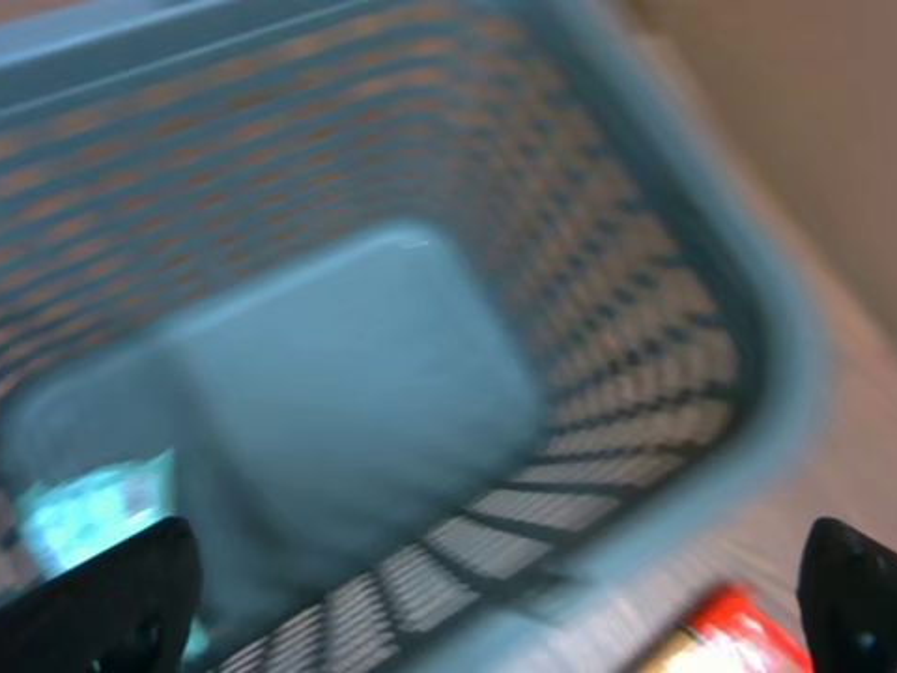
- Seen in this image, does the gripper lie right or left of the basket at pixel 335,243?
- right
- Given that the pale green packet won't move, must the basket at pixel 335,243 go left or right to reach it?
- left
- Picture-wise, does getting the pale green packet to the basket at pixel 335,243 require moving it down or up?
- up
